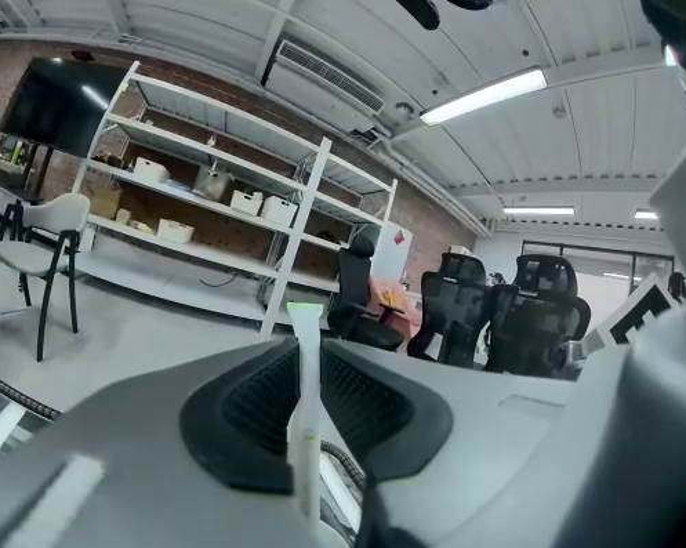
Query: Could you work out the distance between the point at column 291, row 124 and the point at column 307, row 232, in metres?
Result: 1.410
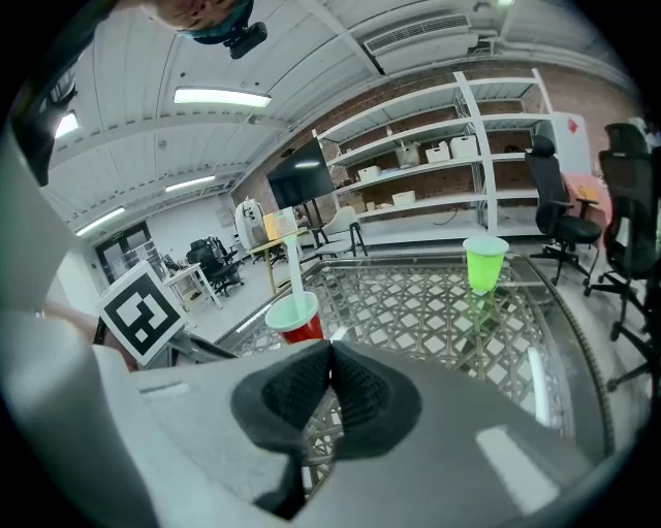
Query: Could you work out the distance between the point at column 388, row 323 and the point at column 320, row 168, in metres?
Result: 2.018
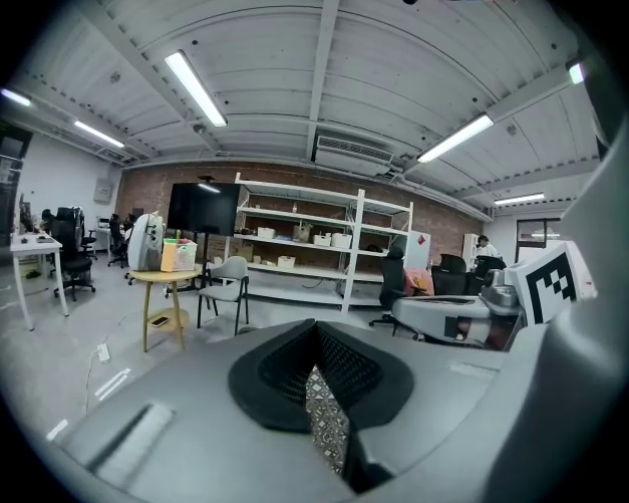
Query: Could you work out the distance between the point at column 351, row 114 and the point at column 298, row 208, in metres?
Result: 1.813
